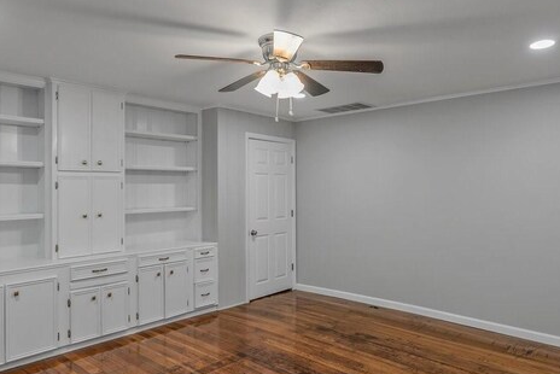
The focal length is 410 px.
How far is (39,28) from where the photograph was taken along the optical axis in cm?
273

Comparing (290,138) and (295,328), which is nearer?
(295,328)

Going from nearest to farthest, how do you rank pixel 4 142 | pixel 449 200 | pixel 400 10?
1. pixel 400 10
2. pixel 4 142
3. pixel 449 200

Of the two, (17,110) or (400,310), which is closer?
(17,110)

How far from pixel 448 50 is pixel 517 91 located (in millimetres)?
1502

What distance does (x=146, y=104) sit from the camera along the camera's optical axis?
4.74 meters

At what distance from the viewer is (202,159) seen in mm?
5273

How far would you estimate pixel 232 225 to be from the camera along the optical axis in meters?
5.23

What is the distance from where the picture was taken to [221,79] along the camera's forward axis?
3.93 meters

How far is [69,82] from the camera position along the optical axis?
399cm

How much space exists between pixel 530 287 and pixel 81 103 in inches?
190

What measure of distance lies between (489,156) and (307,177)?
2.52m

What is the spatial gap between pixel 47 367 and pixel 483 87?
4867 mm

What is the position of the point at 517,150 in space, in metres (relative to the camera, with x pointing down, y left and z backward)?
(-0.37, -2.42, -4.11)

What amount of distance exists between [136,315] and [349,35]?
3431 millimetres

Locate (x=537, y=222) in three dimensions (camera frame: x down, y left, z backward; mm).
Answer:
(356, -2556, -3965)

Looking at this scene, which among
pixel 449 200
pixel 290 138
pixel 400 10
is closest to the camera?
pixel 400 10

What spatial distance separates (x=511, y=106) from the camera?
164 inches

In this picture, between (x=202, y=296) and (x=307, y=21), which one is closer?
(x=307, y=21)

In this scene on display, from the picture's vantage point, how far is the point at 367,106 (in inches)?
203

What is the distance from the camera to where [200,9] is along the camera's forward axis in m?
2.45

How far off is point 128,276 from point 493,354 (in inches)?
143

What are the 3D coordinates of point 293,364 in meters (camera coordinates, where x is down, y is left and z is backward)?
(1.52, -0.12, -3.39)
